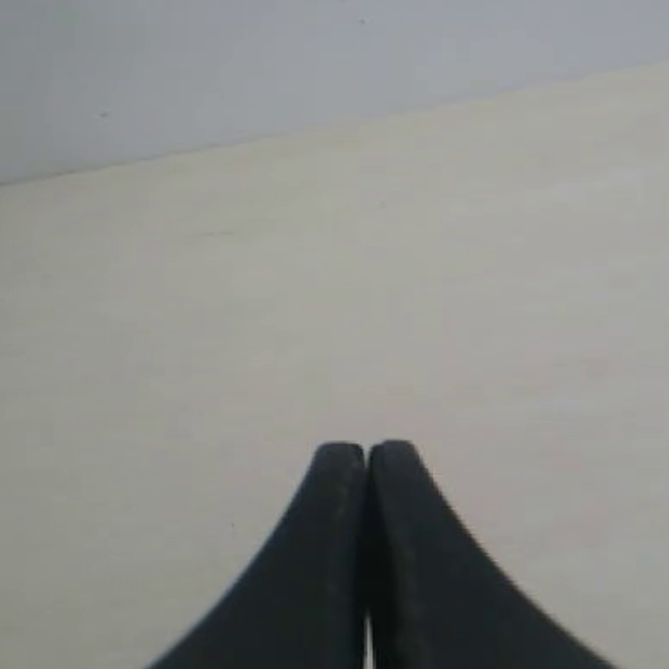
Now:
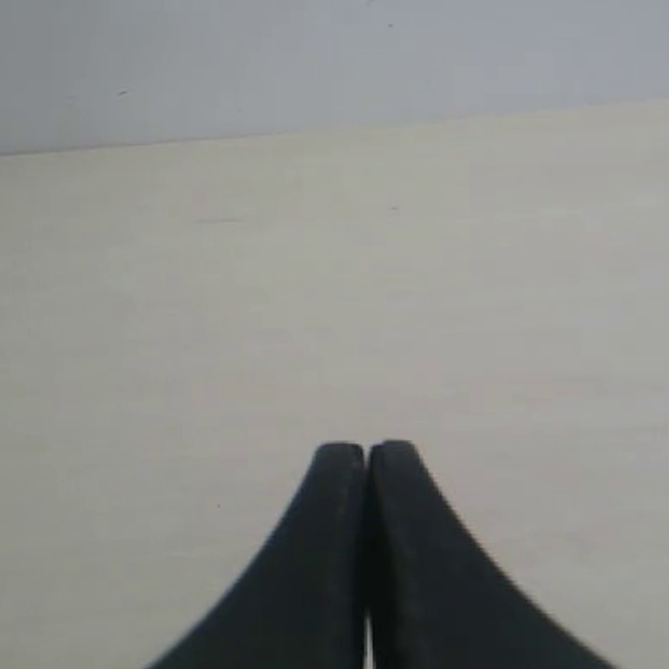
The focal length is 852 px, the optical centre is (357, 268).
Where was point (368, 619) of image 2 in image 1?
on the gripper
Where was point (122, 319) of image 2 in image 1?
[122, 340]
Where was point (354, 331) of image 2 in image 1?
[350, 334]
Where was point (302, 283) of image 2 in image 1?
[296, 288]
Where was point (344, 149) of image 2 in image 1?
[329, 147]
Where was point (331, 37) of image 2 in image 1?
[306, 36]
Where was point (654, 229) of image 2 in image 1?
[639, 203]
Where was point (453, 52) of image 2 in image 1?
[429, 40]
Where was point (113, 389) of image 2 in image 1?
[119, 411]
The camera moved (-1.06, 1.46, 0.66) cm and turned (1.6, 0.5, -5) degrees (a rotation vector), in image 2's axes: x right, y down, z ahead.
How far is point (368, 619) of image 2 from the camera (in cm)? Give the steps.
In image 1: it moves with the camera, so can't triangulate
Estimated depth: about 10.4 cm
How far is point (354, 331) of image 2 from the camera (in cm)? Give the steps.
In image 1: (350, 334)
Lens distortion: small
With the camera's turn undone = (350, 334) rotated by (-1.6, -0.5, 5) degrees = (336, 357)
Shift in y = 357 - 331 = 26 px
Pixels from centre = 357 - 268 = 89 px
Depth = (focal length * move down - pixels from centre * move ahead) / shift = (852 * 1.46 - 89 * 0.66) / 26 = (1243.92 - 58.74) / 26 = 1185.18 / 26 = 45.6 cm
